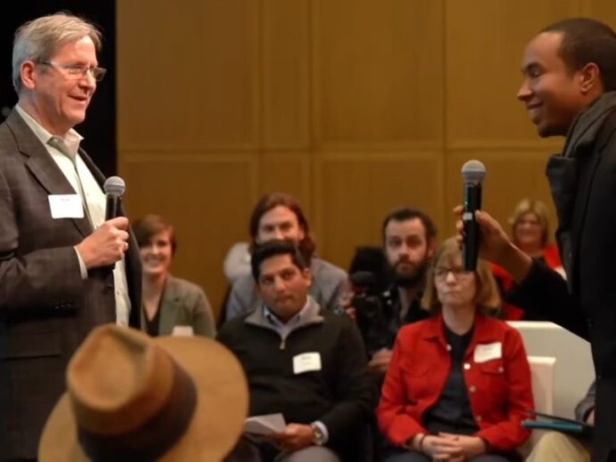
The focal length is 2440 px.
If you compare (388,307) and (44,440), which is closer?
(44,440)

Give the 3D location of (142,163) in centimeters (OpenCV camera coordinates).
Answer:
(-86, -35, 1266)

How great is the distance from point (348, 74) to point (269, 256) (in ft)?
12.8

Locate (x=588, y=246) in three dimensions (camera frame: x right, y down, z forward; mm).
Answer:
(487, 27, 4242)

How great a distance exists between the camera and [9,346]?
4.94 metres

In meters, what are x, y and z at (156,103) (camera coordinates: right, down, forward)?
(-0.79, -0.66, 12.63)

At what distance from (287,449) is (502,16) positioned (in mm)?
4511

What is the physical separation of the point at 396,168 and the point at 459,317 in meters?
4.24

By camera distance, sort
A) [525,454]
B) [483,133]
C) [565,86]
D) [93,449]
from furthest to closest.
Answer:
[483,133], [525,454], [565,86], [93,449]

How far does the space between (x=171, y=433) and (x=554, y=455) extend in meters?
4.05

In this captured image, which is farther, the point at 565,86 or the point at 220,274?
the point at 220,274

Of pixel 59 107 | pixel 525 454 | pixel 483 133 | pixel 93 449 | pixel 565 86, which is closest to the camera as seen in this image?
pixel 93 449

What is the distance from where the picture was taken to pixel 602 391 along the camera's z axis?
14.1 feet

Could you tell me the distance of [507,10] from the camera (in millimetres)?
12179

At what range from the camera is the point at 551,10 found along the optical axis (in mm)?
12097

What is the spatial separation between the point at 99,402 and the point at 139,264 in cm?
267

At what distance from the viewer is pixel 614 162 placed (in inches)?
162

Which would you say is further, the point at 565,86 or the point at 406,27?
the point at 406,27

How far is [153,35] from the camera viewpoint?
12543 millimetres

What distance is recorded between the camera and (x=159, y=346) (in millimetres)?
2990

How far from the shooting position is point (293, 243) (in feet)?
30.0

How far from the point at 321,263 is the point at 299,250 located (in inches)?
31.1

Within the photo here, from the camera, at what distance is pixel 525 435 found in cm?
797
